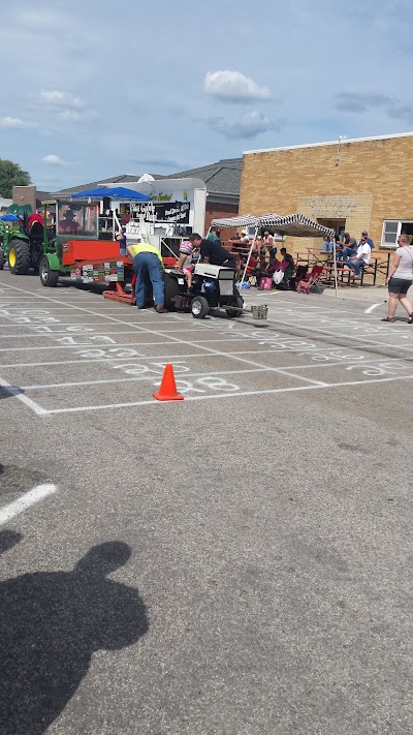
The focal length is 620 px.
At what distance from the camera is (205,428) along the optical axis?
18.3 ft

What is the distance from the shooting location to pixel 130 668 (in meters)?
2.50

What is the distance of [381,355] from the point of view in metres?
10.1

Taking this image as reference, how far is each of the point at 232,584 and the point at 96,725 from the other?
1057mm

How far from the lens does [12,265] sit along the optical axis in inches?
840

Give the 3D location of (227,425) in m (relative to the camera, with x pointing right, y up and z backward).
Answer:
(0.19, -0.53, -5.72)

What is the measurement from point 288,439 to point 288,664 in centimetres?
290

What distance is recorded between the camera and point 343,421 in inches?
239

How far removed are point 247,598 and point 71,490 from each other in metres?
1.55

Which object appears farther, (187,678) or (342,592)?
(342,592)

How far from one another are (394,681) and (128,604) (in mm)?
1208

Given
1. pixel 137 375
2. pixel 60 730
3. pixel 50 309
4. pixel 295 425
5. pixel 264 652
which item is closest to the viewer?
pixel 60 730

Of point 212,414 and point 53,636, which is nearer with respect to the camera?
point 53,636

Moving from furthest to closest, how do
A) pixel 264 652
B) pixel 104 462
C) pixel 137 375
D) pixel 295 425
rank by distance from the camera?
pixel 137 375 → pixel 295 425 → pixel 104 462 → pixel 264 652

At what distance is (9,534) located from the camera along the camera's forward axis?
11.4 feet

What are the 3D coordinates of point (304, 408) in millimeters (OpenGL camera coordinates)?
(1015, -429, -6465)

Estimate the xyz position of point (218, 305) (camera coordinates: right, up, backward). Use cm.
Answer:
(24, 128, -1280)

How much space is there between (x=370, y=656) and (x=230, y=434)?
2.90 meters

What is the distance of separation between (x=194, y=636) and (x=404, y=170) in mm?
24652

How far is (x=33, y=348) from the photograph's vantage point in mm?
8773

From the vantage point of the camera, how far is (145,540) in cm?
349

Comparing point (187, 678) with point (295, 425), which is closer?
point (187, 678)

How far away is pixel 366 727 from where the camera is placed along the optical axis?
7.50 feet
